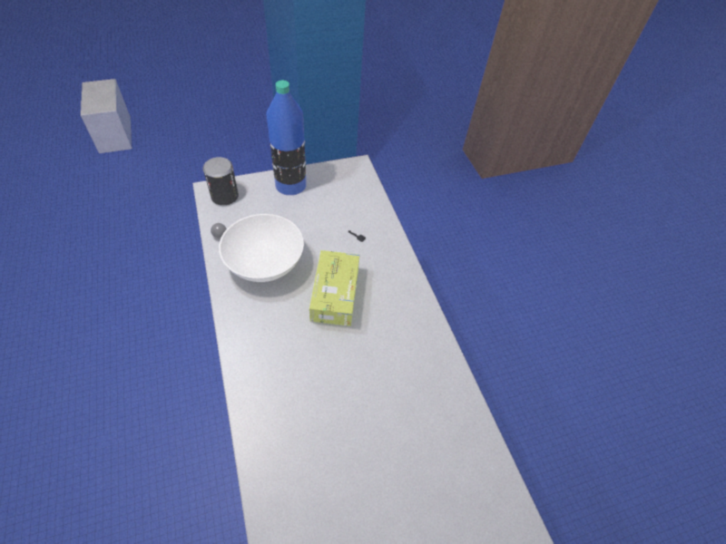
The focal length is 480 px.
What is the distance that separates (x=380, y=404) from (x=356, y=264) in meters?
0.327

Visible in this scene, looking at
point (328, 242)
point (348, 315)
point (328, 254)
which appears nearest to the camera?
point (348, 315)

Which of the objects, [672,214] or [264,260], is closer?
[264,260]

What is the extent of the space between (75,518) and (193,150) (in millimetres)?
1780

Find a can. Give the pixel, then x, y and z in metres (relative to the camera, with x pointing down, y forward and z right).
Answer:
(220,180), at (-0.231, 1.202, -0.359)

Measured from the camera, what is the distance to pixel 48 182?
235.8cm

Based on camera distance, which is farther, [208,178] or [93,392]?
[93,392]

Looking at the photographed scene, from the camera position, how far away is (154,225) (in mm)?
2235

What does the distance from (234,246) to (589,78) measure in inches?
75.88

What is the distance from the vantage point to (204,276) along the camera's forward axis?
6.816 ft

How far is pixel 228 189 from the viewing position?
1.235m

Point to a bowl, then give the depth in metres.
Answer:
(261, 247), 1.192 metres

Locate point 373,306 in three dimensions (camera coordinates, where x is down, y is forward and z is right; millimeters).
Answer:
(80, 1115, 24)

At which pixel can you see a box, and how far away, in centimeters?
(334,288), 107.0 centimeters

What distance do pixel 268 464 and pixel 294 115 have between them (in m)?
0.771

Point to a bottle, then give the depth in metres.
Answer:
[287,141], 1.168 metres

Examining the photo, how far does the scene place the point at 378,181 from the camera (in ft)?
4.489

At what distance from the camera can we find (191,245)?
2.177 meters

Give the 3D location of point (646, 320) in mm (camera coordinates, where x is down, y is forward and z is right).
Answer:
(212, 2079, 1241)

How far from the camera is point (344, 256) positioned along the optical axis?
3.700 ft

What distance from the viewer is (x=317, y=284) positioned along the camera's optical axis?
1075 millimetres
